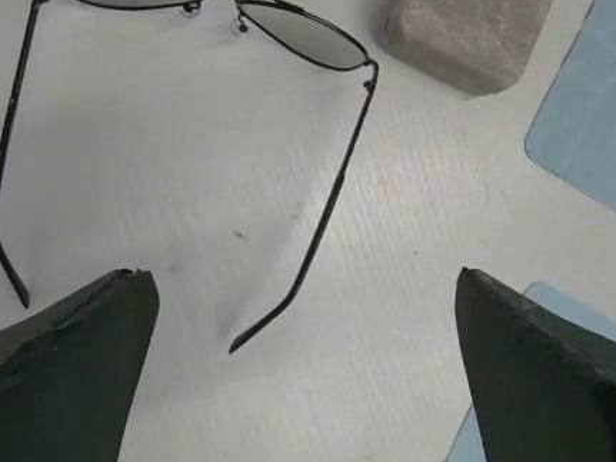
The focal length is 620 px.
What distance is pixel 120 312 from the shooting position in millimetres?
131

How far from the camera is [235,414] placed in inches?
11.82

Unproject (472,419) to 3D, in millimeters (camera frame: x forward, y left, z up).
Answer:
(322, -84, -97)

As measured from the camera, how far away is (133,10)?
0.908ft

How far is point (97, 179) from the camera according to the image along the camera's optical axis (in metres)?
0.281

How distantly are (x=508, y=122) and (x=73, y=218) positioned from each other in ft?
0.714

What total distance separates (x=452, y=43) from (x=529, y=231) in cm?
11.0

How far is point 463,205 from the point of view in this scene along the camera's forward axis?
1.032ft

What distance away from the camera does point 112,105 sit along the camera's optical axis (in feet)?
0.913

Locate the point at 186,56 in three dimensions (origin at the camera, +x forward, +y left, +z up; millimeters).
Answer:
(282, 56, 80)

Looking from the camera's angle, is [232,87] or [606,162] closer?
[232,87]

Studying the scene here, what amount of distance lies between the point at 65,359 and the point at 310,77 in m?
0.218

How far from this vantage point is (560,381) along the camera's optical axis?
89mm

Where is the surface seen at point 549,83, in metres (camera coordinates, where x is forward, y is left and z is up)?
(0.320, -0.126, 0.077)

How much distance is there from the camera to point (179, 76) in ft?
0.927

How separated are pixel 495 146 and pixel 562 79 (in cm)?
5.2

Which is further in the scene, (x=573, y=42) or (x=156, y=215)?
(x=573, y=42)

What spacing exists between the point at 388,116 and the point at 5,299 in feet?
0.647

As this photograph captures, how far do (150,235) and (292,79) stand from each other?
98mm

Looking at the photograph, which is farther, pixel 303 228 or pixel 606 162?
pixel 606 162

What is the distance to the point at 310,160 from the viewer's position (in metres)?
0.298
